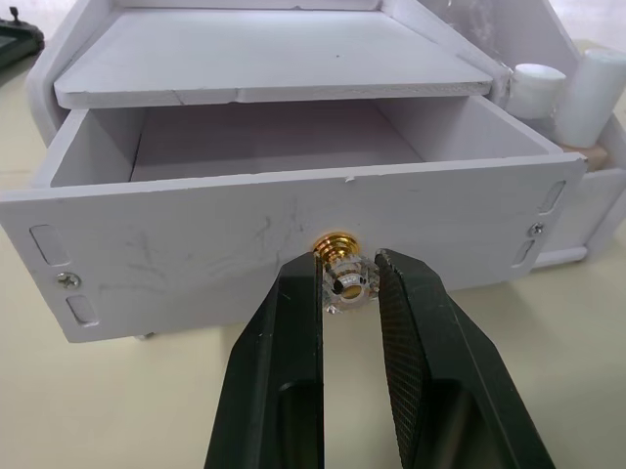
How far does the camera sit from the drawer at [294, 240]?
9.5 centimeters
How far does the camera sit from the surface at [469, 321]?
6.7 centimeters
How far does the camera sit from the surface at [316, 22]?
22.0 centimeters
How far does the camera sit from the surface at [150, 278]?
9.4 centimeters
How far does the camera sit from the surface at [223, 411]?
5.7 centimeters
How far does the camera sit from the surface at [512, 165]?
9.4 centimeters
